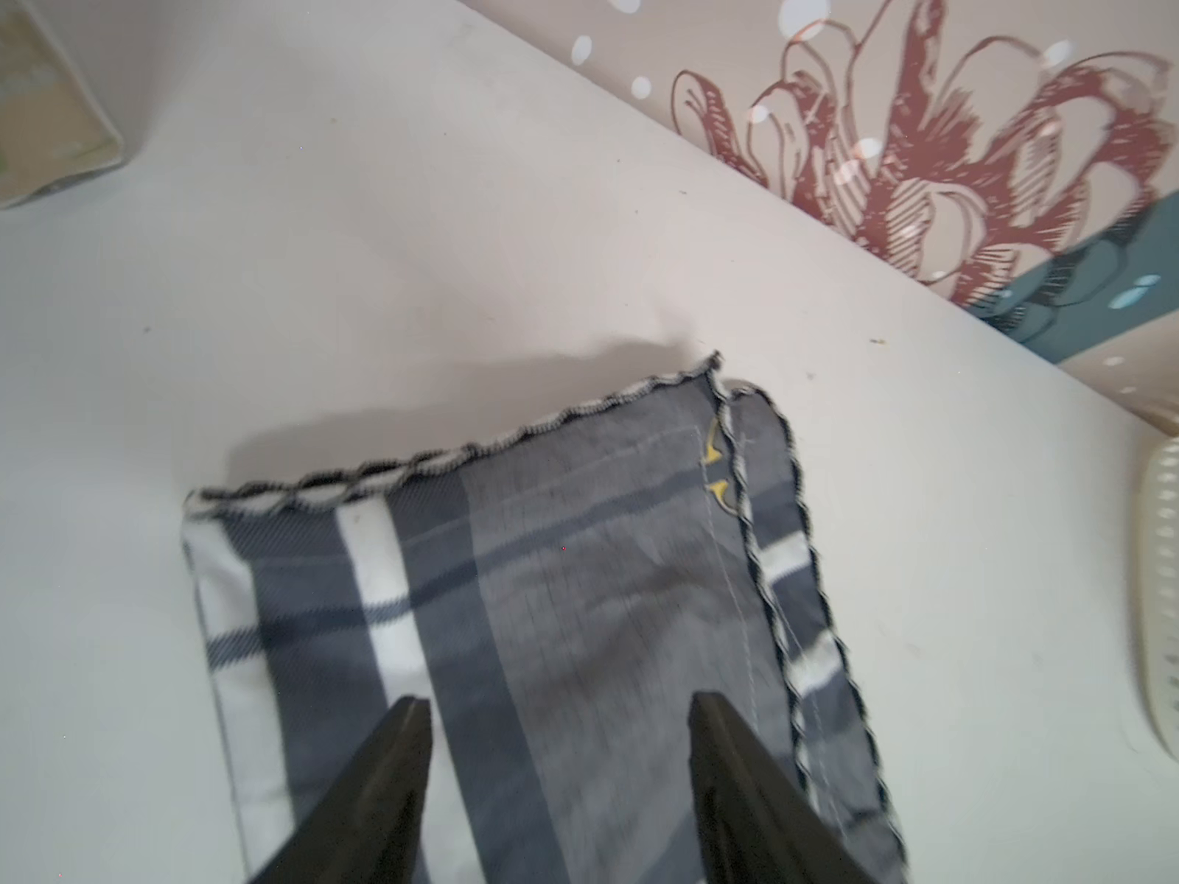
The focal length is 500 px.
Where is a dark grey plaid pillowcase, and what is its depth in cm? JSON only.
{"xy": [535, 581], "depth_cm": 17.8}
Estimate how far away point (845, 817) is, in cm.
20.4
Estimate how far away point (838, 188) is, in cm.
25.2
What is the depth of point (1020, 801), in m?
0.239
